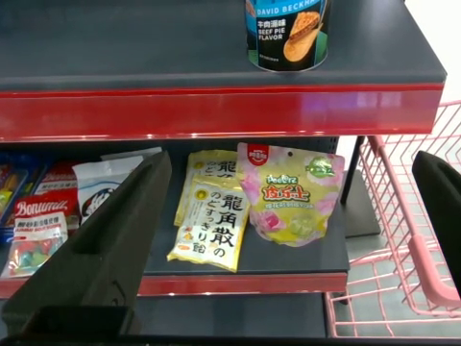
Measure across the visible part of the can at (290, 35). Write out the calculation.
Actual size ~ 6.2 cm
Edges: (247, 35), (327, 35)
Apparent size = 327 - 247 = 80 px
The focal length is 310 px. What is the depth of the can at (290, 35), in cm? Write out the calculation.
Depth = focal length * actual size / apparent size = 310 * 6.2 / 80 = 24.0 cm
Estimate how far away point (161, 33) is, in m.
0.296
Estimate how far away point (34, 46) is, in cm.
29.0
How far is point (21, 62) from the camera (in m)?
0.275
